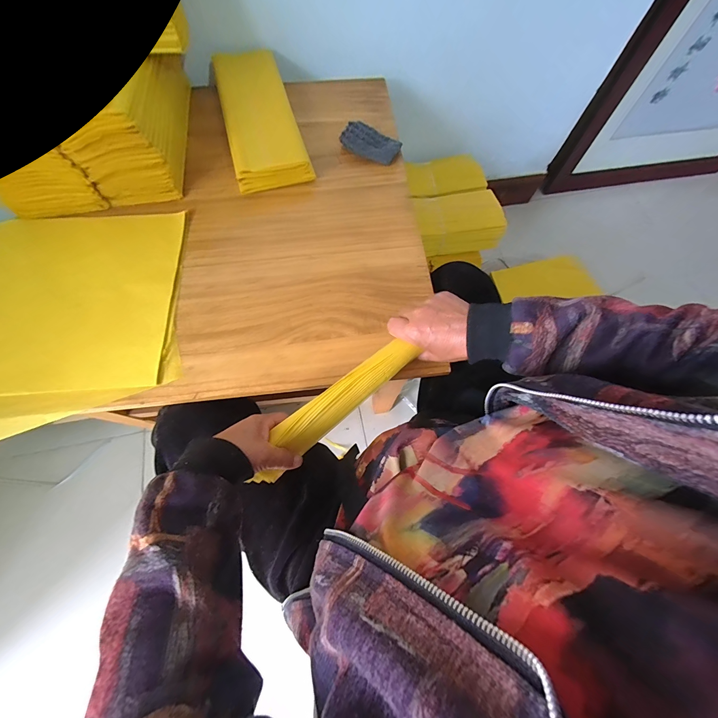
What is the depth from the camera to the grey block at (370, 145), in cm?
55.3
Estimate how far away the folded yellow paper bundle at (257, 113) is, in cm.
55.5
